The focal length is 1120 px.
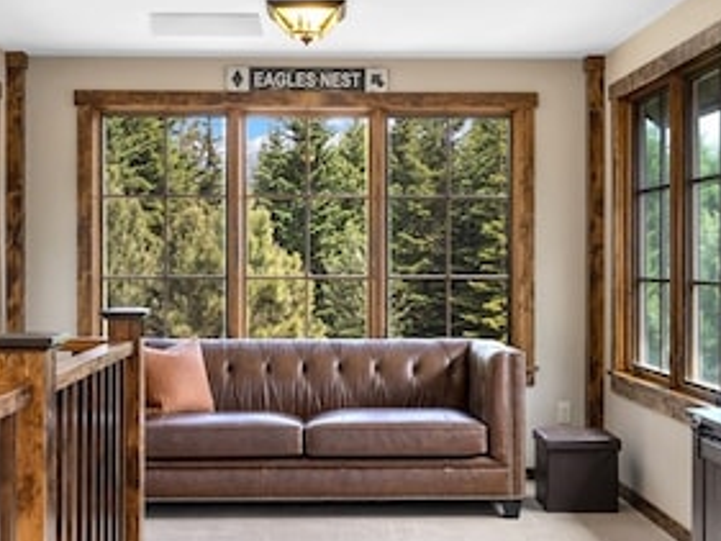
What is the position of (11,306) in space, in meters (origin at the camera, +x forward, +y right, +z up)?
(6.53, -2.04, -0.21)

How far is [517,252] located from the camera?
679 centimetres

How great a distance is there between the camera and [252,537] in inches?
204

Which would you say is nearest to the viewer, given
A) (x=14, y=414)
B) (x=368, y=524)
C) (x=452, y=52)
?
(x=14, y=414)

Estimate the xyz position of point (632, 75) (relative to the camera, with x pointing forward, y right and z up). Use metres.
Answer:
(6.07, 1.45, 1.03)

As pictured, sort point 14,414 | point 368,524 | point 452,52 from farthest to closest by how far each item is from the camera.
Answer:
point 452,52 > point 368,524 > point 14,414

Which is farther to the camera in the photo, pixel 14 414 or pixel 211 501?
pixel 211 501

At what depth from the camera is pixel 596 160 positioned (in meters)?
6.63

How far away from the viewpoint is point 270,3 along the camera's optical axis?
183 inches

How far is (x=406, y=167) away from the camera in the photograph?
6871mm

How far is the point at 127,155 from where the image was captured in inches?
267

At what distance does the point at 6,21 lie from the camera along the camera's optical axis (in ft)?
19.0

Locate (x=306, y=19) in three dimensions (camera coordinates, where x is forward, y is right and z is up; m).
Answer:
(4.67, -0.22, 1.03)

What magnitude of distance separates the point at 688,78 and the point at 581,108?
132 cm

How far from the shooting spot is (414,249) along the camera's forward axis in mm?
6866

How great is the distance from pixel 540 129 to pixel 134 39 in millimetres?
2428

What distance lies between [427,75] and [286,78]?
84 centimetres

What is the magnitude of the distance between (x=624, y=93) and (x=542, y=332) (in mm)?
1503

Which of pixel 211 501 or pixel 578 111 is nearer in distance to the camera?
pixel 211 501

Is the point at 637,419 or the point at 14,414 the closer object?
the point at 14,414

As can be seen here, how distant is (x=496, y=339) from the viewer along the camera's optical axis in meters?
6.86

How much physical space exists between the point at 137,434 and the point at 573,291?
3503mm

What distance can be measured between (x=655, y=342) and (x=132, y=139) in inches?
129
